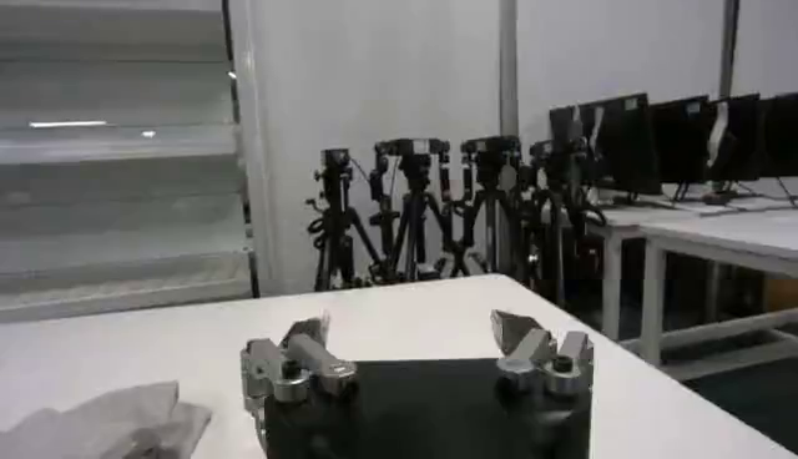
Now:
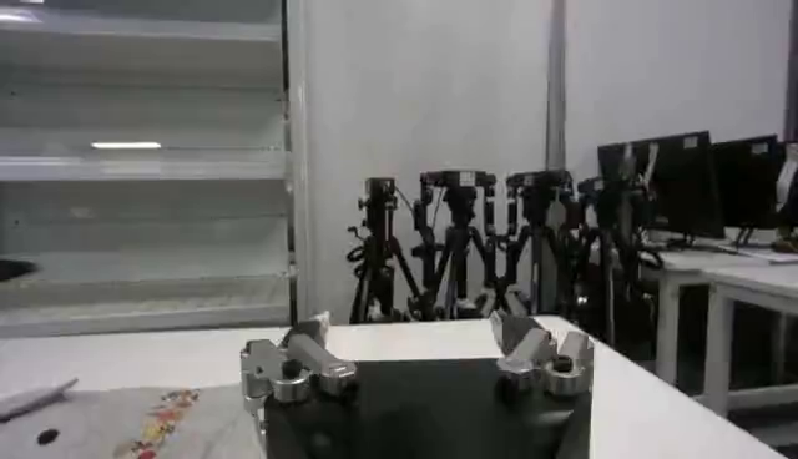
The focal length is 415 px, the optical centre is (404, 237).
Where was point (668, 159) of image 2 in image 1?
[611, 120]
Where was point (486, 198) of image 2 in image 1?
[441, 165]
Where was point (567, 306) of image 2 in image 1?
[523, 268]
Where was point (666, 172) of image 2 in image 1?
[610, 133]
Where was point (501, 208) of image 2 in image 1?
[456, 174]
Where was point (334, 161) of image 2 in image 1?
[289, 133]
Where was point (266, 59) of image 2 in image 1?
[209, 30]
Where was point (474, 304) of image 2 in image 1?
[434, 268]
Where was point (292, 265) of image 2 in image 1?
[250, 239]
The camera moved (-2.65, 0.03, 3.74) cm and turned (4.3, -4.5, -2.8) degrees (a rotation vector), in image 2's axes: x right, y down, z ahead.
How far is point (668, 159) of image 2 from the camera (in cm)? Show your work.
In image 1: (611, 120)
Lens distortion: small
With the camera's turn undone = (611, 120) rotated by (-4.3, 4.5, 2.8) degrees = (654, 160)
Shift in x = 654 - 668 = -14 px
Pixels from centre = 654 - 404 = 250 px
Depth = (focal length * move right - pixels from centre * move ahead) / shift = (415 * (-2.65) - 250 * 3.74) / (-14) = (-1099.75 - 935) / (-14) = -2034.75 / (-14) = 145.3 cm
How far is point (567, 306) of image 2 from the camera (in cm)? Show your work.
In image 1: (523, 268)
Lens distortion: small
With the camera's turn undone = (523, 268) rotated by (-4.3, 4.5, 2.8) degrees = (558, 308)
Shift in x = 558 - 567 = -9 px, too small to triangulate
Depth ~ 124.2 cm
